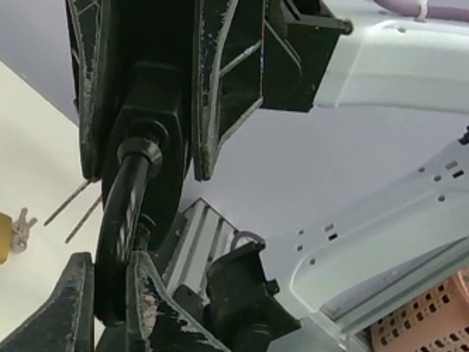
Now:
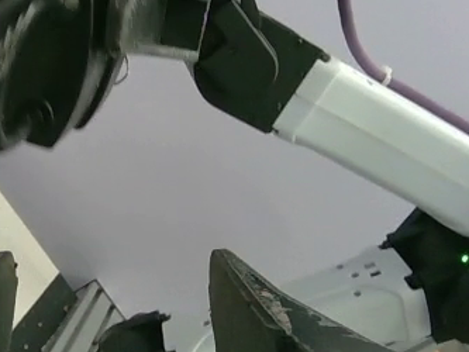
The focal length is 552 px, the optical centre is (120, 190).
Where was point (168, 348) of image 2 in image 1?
[269, 278]
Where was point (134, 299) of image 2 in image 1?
[239, 212]
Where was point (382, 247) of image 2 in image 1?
[463, 141]
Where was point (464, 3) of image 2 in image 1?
out of view
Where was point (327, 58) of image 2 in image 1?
moved
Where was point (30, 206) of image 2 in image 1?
hidden
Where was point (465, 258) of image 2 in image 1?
out of view
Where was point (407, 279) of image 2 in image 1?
out of view
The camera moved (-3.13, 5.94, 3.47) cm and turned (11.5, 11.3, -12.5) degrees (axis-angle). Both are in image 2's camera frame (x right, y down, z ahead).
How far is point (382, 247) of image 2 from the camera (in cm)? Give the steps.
In image 1: (463, 141)
Lens distortion: too large to triangulate
Estimated depth ≈ 41.9 cm
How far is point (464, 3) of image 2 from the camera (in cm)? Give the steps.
In image 1: out of view, so can't triangulate
Estimated depth ≈ 63.0 cm
